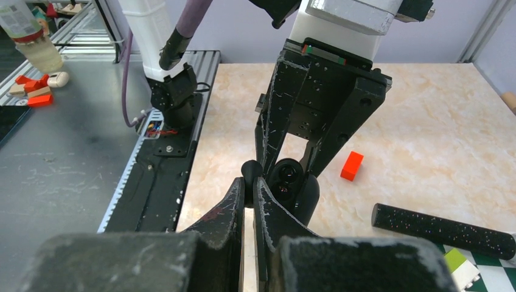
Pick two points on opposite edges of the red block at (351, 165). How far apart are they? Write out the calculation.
True size ≈ 5.4 cm
Edge pixels: (345, 178), (358, 153)
Apparent size = sqrt((358 - 345)^2 + (178 - 153)^2) = 28 px
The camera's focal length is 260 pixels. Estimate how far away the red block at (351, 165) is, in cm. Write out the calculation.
Distance = focal length * true size / apparent size = 260 * 5.4 / 28 = 50.1 cm
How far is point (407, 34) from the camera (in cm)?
73.3
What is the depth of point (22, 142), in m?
0.576
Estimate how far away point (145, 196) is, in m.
0.480
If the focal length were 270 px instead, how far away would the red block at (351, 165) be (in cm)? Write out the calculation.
Distance = focal length * true size / apparent size = 270 * 5.4 / 28 = 52.1 cm
